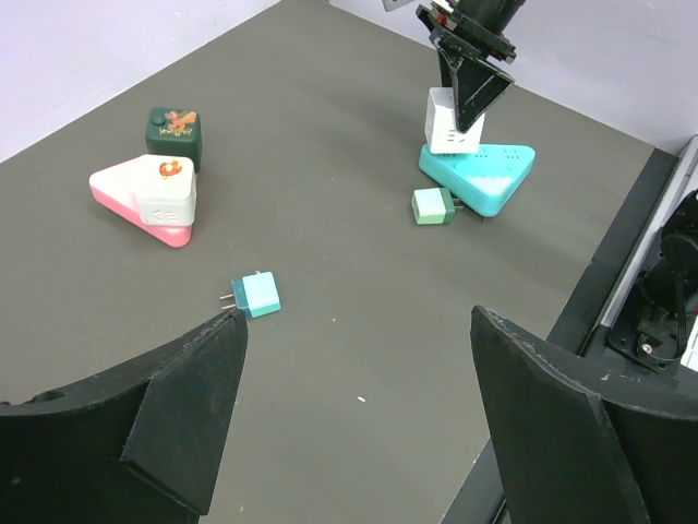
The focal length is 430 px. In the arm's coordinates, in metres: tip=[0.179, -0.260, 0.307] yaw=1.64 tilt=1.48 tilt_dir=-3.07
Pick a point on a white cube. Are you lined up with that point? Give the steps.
White cube: pixel (166, 182)
Going straight down, the gripper lands at: (354, 465)
Gap right in the image ≈ -0.202 m
Gap up in the image ≈ 0.252 m
Image right, in the arm's axes = (cos(yaw), sin(yaw)) = (cos(1.64), sin(1.64)) = (-0.069, 0.998)
Image up, in the arm's axes = (-sin(yaw), cos(yaw)) = (-0.998, -0.069)
Move = gap right * image right + gap up * image up = -0.202 * (-0.069, 0.998) + 0.252 * (-0.998, -0.069) = (-0.238, -0.219) m
New position = tip + move = (0.179, -0.260) + (-0.238, -0.219) = (-0.059, -0.479) m
Distance to move = sqrt((-0.238)^2 + (-0.219)^2) = 0.323 m
Lined up (within 0.02 m)? 0.323 >= 0.02, so no
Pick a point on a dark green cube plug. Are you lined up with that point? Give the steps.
Dark green cube plug: pixel (172, 133)
Going straight down, the gripper lands at: (354, 465)
Gap right in the image ≈ -0.214 m
Gap up in the image ≈ 0.329 m
Image right, in the arm's axes = (cos(yaw), sin(yaw)) = (cos(1.64), sin(1.64)) = (-0.069, 0.998)
Image up, in the arm's axes = (-sin(yaw), cos(yaw)) = (-0.998, -0.069)
Move = gap right * image right + gap up * image up = -0.214 * (-0.069, 0.998) + 0.329 * (-0.998, -0.069) = (-0.314, -0.236) m
New position = tip + move = (0.179, -0.260) + (-0.314, -0.236) = (-0.135, -0.496) m
Distance to move = sqrt((-0.314)^2 + (-0.236)^2) = 0.393 m
Lined up (within 0.02 m)? 0.393 >= 0.02, so no
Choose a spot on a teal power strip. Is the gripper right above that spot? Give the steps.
Teal power strip: pixel (483, 179)
Going straight down, the gripper lands at: (354, 465)
Gap right in the image ≈ 0.153 m
Gap up in the image ≈ 0.309 m
Image right, in the arm's axes = (cos(yaw), sin(yaw)) = (cos(1.64), sin(1.64)) = (-0.069, 0.998)
Image up, in the arm's axes = (-sin(yaw), cos(yaw)) = (-0.998, -0.069)
Move = gap right * image right + gap up * image up = 0.153 * (-0.069, 0.998) + 0.309 * (-0.998, -0.069) = (-0.319, 0.131) m
New position = tip + move = (0.179, -0.260) + (-0.319, 0.131) = (-0.140, -0.129) m
Distance to move = sqrt((-0.319)^2 + 0.131^2) = 0.345 m
Lined up (within 0.02 m)? 0.345 >= 0.02, so no
